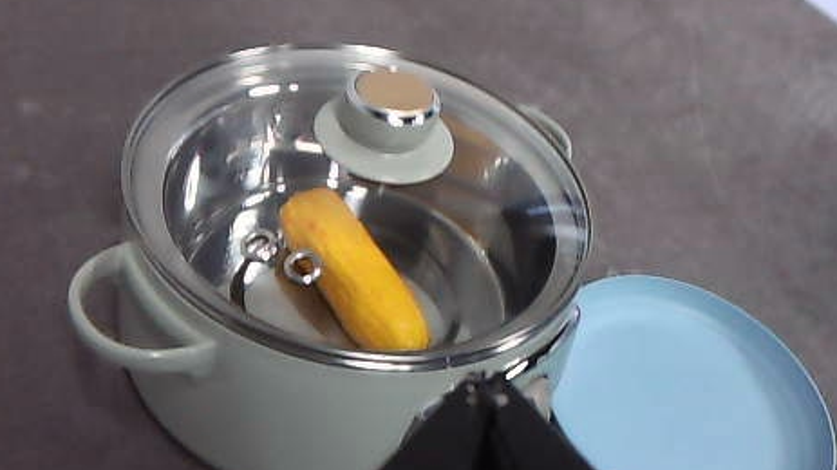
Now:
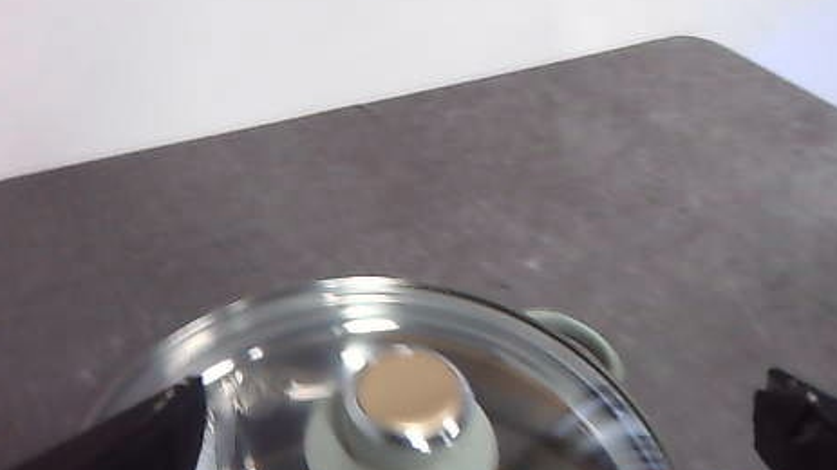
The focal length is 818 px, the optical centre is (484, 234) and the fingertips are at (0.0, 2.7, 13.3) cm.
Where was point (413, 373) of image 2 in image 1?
[400, 82]
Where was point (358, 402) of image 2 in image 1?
[356, 88]
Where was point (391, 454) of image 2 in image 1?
[374, 127]
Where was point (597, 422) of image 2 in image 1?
[541, 178]
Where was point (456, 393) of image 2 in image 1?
[429, 102]
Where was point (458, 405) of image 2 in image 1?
[428, 107]
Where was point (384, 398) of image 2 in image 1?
[376, 93]
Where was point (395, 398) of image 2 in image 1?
[384, 96]
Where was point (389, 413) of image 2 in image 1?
[378, 102]
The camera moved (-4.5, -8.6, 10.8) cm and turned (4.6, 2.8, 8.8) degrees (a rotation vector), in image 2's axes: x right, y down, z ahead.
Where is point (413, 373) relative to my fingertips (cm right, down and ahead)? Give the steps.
In image 1: (400, 82)
Lens distortion: small
Corrected for the turn = (400, 82) rotated by (-4.6, -2.8, -8.8) degrees = (343, 166)
Disparity in y = 166 − 373 = -207 px
Pixels from centre = 166 − 234 = -68 px
Depth = (focal length × move down − pixels from centre × move ahead) / disparity = (818 × (-8.6) − (-68) × 10.8) / (-207) = (-7034.8 − (-734.4)) / (-207) = -6300.4 / (-207) = 30.4 cm
Right of the camera = (x − centre x) × depth / focal length = (413 − 484) × 30.4 / 818 = -2.6 cm
Down from the camera = (y − centre y) × depth / focal length = (373 − 234) × 30.4 / 818 = 5.2 cm
From the fingertips = (right, down, depth) − fingertips = (-2.6, 5.2, 30.4) − (0.0, 2.7, 13.3) = (-2.6, 2.5, 17.1) cm
Is that point where the fingertips would close? no
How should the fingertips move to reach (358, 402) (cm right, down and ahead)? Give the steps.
In image 1: (356, 88)
Lens distortion: small
Corrected for the turn = (356, 88) rotated by (-4.6, -2.8, -8.8) degrees = (300, 178)
Disparity in y = 178 − 402 = -224 px
Pixels from centre = 178 − 234 = -56 px
Depth = (focal length × move down − pixels from centre × move ahead) / disparity = (818 × (-8.6) − (-56) × 10.8) / (-224) = (-7034.8 − (-604.8)) / (-224) = -6430 / (-224) = 28.7 cm
Right of the camera = (x − centre x) × depth / focal length = (358 − 484) × 28.7 / 818 = -4.4 cm
Down from the camera = (y − centre y) × depth / focal length = (402 − 234) × 28.7 / 818 = 5.9 cm
From the fingertips = (right, down, depth) − fingertips = (-4.4, 5.9, 28.7) − (0.0, 2.7, 13.3) = (-4.4, 3.2, 15.4) cm
Is that point where the fingertips would close? no
